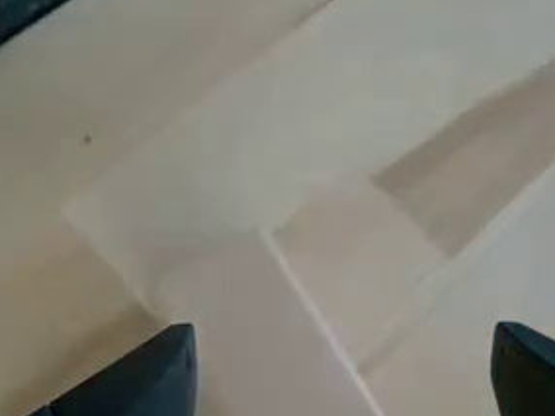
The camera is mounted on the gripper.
distance from camera to the point at <352, 403>: 5 inches
depth at the point at <290, 219>: 7 inches
depth reading for the point at <458, 116>: 7 inches
the point at <28, 270> depth estimate: 6 inches
the point at <331, 237> depth estimate: 7 inches
estimated depth of the point at <479, 309>: 7 inches
depth of the point at <448, 223>: 7 inches
real distance the point at <448, 223> to the point at <290, 219>: 2 inches
